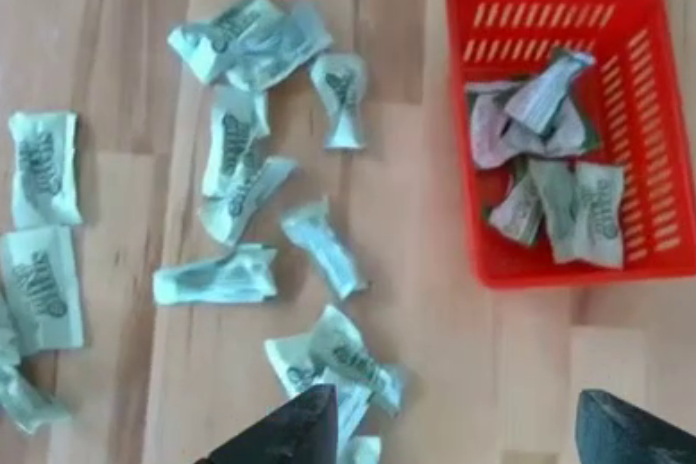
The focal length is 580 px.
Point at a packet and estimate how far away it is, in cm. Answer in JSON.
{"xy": [45, 196], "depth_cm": 29.1}
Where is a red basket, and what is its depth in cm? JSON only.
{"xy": [510, 25], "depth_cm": 30.3}
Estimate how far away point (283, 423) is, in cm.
8.9
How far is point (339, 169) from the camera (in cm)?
31.6
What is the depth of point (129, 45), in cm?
30.9
